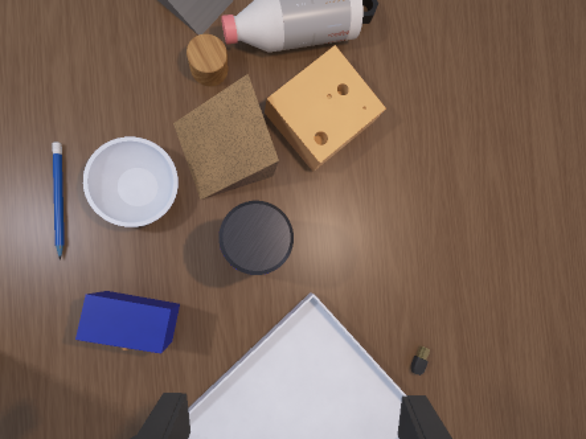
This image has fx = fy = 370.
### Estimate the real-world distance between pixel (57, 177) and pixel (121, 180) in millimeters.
70

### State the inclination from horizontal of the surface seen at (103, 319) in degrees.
0

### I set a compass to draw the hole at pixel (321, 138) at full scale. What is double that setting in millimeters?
17

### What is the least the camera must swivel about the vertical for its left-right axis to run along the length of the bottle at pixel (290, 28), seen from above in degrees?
13

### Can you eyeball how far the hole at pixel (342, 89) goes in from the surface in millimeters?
19

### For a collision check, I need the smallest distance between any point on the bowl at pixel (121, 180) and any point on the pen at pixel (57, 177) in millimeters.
40

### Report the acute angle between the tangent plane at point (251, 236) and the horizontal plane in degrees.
0

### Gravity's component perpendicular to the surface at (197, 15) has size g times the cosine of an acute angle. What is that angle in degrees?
23

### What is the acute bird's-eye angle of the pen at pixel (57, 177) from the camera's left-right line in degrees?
87

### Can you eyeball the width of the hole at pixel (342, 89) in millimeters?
15

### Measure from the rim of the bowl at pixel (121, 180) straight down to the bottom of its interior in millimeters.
28

